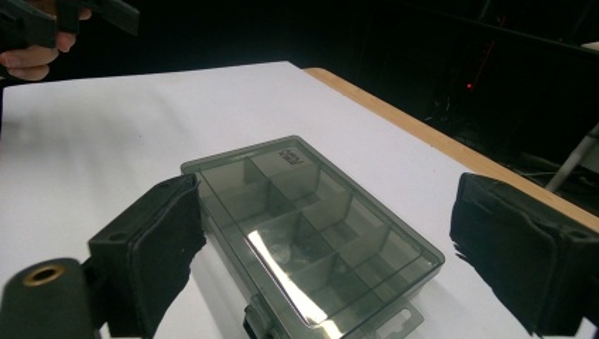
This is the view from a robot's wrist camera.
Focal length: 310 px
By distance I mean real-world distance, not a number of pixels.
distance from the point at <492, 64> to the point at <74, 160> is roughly 1.982 meters
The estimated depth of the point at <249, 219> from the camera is 0.242 meters.
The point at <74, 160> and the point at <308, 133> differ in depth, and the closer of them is the point at <74, 160>.
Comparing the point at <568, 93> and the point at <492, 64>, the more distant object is the point at <492, 64>.
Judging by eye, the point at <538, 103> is 1.544 meters from the camera.
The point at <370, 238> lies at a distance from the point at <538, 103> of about 1.783 meters.
